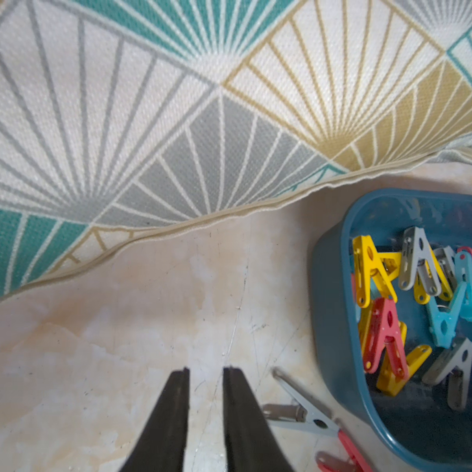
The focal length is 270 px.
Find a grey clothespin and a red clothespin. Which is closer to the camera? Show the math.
Grey clothespin: pixel (416, 248), depth ~ 23.1 cm
Red clothespin: pixel (385, 335), depth ~ 20.6 cm
Comparison: 20.6 < 23.1
Closer: red clothespin
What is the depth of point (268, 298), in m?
0.226
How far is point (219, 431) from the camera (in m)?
0.193
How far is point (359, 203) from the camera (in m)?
0.188
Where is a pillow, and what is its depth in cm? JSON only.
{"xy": [80, 126], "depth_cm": 9.8}
